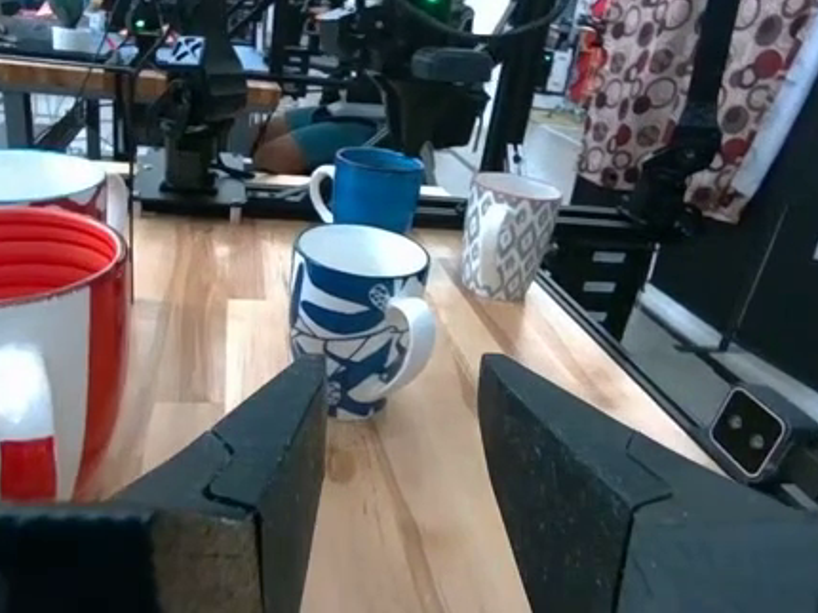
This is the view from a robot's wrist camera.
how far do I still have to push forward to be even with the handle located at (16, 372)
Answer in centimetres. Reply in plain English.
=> The along-axis distance from the fingertips to the handle located at (16, 372) works out to 6.0 cm.
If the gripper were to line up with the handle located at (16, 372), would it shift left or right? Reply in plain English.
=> The lateral correction needed for the handle located at (16, 372) is to the left.
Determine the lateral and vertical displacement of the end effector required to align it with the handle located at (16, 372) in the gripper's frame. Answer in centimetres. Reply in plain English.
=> The in-plane displacement from the gripper axis to the handle located at (16, 372) amounts to 10.8 cm to the left and 3.1 cm down.
